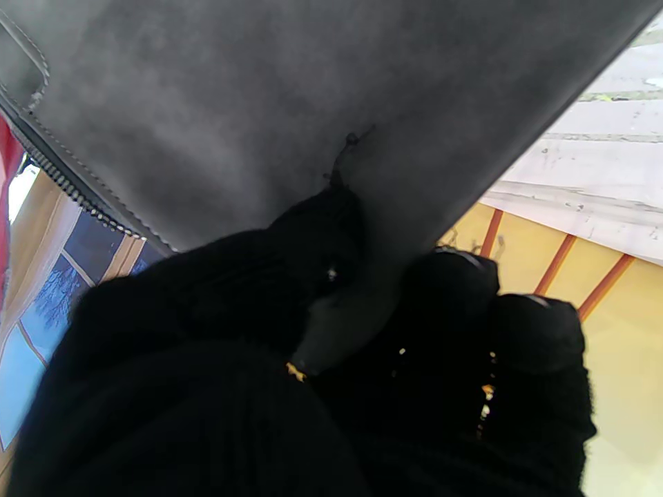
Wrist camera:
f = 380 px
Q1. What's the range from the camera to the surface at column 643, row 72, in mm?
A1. From the lens, the surface at column 643, row 72 is about 215 millimeters away.

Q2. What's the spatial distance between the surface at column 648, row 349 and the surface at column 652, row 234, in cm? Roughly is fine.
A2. Measured in 3D, the distance from the surface at column 648, row 349 to the surface at column 652, row 234 is 13 centimeters.

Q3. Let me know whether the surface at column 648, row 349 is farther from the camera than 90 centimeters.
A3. no

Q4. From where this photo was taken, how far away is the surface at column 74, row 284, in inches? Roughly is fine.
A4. Measured from the camera, the surface at column 74, row 284 is 33 inches away.

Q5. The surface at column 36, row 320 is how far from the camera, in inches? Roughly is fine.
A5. The surface at column 36, row 320 sits 34 inches from the camera.

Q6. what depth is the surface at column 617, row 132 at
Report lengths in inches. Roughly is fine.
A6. The estimated depth of the surface at column 617, row 132 from the camera is 11 inches.

